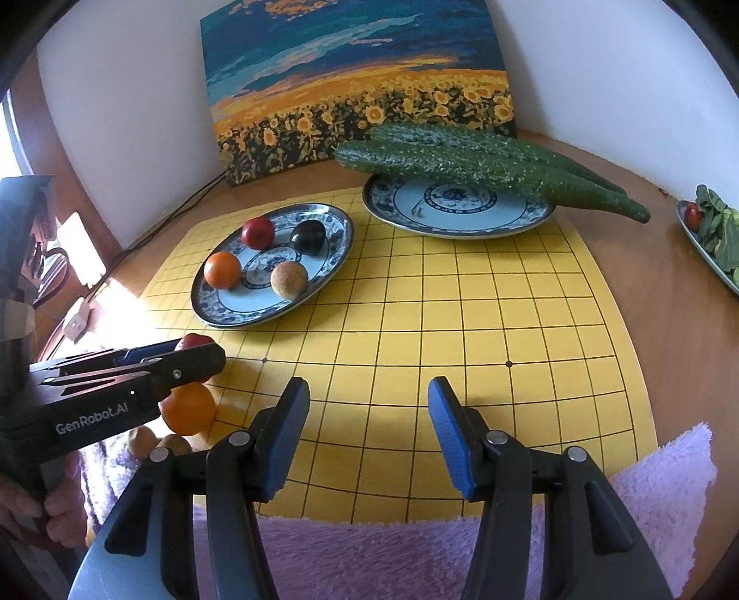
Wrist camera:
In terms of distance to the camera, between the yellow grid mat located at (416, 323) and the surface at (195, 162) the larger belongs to the surface at (195, 162).
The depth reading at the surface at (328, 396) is 5.7 inches.
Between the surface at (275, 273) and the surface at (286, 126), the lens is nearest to the surface at (275, 273).
